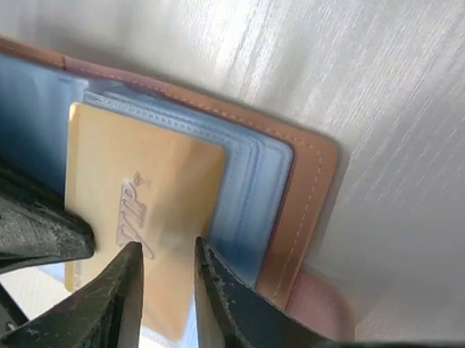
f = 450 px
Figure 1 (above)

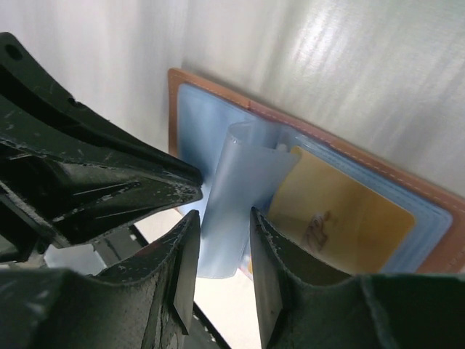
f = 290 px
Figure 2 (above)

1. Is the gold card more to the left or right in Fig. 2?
right
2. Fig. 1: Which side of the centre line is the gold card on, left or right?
left
